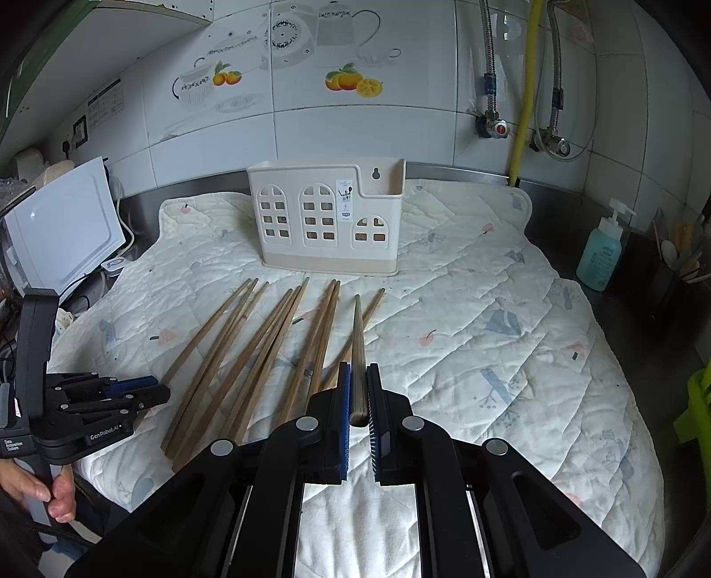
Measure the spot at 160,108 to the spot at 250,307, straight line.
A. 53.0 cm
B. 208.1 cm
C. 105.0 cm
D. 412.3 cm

A

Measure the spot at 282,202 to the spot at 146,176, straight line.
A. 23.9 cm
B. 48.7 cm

B

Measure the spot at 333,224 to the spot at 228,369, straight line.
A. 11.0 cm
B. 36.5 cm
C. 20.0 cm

C

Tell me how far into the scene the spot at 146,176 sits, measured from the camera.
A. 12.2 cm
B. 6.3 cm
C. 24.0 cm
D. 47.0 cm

D

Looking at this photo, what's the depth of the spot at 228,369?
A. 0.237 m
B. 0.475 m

A

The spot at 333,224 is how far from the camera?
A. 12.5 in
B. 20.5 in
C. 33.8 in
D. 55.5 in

A

